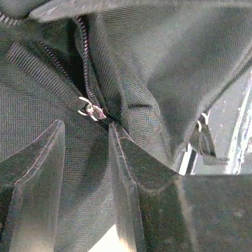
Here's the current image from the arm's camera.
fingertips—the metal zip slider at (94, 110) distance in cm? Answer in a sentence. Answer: From the fingertips, the distance to the metal zip slider at (94, 110) comes to 1.0cm.
